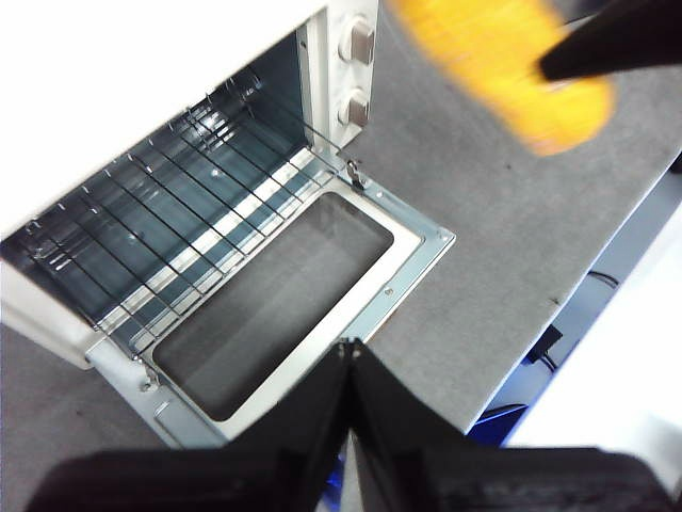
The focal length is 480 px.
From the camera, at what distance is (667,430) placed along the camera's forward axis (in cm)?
41.1

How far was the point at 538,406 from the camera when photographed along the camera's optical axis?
1.371 ft

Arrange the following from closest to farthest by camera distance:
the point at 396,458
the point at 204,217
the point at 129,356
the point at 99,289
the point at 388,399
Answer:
1. the point at 396,458
2. the point at 388,399
3. the point at 129,356
4. the point at 99,289
5. the point at 204,217

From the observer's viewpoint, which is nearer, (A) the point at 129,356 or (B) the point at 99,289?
(A) the point at 129,356

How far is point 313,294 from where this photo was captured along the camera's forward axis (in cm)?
46.2

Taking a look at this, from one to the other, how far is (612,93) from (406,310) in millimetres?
389

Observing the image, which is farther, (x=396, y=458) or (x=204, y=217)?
(x=204, y=217)

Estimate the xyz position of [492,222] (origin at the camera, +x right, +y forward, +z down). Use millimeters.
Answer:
(149, 503, -36)

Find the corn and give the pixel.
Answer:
(500,64)

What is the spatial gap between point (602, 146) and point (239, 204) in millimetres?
410

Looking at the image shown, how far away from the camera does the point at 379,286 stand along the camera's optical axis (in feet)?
1.384

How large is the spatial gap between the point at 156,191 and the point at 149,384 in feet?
0.663

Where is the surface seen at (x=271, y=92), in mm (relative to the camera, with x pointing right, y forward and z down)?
(-76, 474, -161)

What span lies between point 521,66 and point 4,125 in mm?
283

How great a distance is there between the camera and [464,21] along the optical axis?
18.5 cm

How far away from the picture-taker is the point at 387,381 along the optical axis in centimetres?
10.2

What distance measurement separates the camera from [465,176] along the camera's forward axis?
0.530 m

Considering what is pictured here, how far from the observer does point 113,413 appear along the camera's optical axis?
410 mm

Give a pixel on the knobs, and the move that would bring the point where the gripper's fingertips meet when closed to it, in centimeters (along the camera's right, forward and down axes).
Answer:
(359, 110), offset (0.9, 34.3, -17.0)
